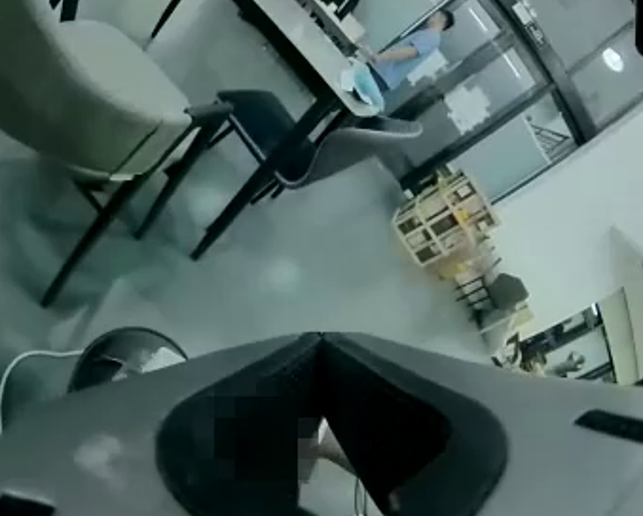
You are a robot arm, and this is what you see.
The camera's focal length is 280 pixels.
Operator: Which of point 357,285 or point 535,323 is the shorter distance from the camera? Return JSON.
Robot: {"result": "point 357,285"}
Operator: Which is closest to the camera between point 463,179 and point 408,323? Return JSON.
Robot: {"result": "point 408,323"}
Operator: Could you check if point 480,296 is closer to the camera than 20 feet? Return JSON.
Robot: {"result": true}
